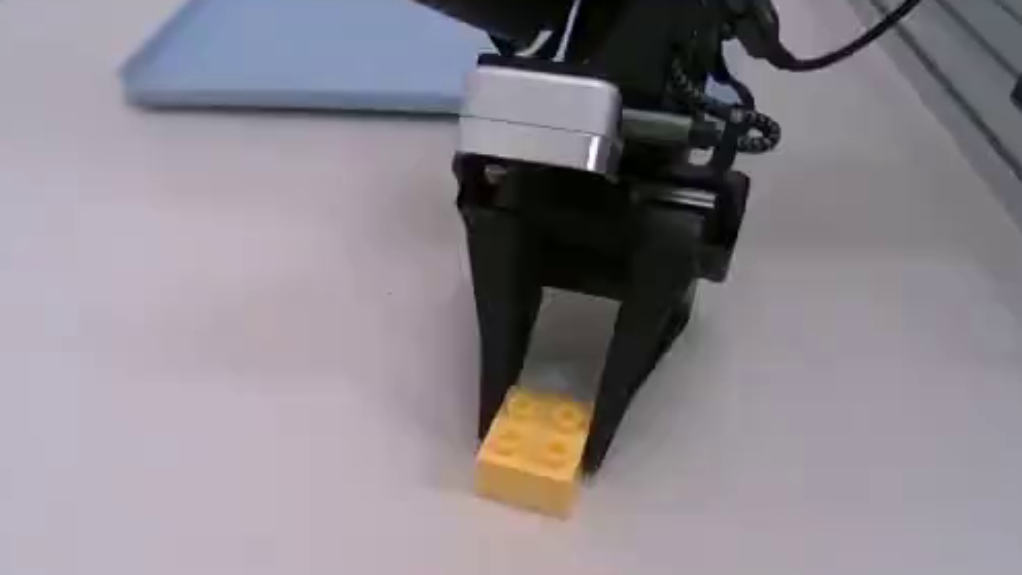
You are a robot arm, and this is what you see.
**Estimate how far from the lens the yellow block located at (530, 452) is. Measure in inches. A rough figure will do.**
11

**Could you tell me whether the yellow block located at (530, 452) would fit into a gap 0.5 inches wide?**
no

